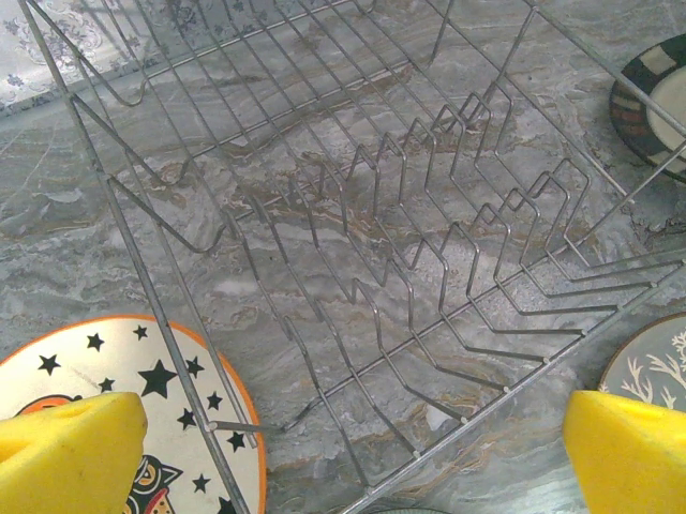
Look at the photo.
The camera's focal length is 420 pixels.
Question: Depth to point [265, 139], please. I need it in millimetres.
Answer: ~395 millimeters

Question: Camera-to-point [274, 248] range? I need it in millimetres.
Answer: ~348 millimeters

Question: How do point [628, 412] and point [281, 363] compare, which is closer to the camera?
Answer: point [628, 412]

